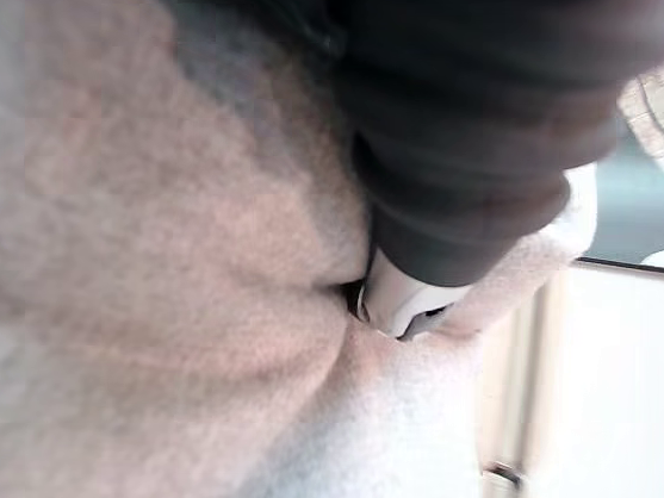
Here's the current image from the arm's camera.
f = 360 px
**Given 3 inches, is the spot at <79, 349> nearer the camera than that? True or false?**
True.

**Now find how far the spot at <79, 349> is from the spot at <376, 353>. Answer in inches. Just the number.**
2.6

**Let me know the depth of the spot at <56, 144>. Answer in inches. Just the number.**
2.0

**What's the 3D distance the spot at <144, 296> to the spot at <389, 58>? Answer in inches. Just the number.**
2.1

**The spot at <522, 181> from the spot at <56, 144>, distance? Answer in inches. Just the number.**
2.5

